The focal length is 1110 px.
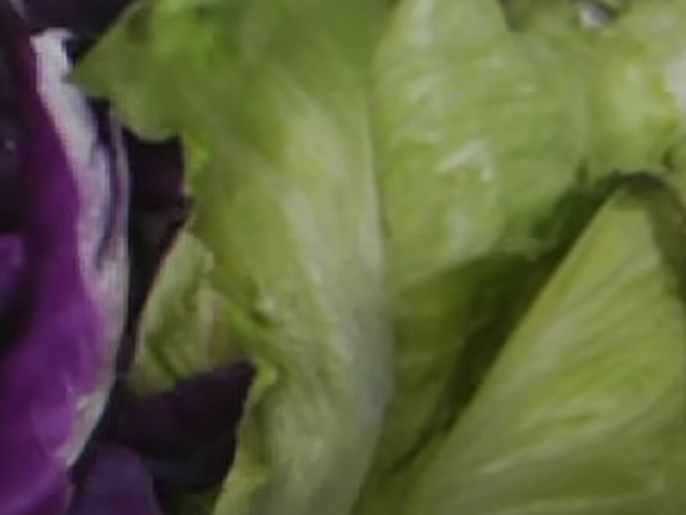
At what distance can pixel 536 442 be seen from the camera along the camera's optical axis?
12.9cm

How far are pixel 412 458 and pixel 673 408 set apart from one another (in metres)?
0.032

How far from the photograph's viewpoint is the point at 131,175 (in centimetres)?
16.0

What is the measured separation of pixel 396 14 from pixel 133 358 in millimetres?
66

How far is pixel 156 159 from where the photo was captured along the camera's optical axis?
160 mm

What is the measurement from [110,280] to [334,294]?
0.038 metres

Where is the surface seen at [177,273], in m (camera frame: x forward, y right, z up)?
(0.163, -0.024, -0.002)

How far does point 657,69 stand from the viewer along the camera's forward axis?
0.140 m

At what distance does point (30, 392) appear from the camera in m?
0.161

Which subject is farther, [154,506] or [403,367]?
[154,506]

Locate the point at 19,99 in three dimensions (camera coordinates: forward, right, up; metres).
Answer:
(0.163, -0.046, 0.023)

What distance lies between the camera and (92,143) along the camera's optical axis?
15.7cm

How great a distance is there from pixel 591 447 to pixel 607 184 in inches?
1.24

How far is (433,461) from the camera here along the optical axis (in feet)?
0.438

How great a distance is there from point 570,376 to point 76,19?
0.279 ft

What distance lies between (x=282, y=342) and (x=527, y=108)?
0.146 ft

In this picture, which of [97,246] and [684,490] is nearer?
[684,490]

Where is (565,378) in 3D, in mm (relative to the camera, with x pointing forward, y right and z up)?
(127, 26, -14)

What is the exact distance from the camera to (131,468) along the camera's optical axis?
162mm

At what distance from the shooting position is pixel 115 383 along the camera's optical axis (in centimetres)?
16.1

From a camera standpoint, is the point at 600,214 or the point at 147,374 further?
the point at 147,374
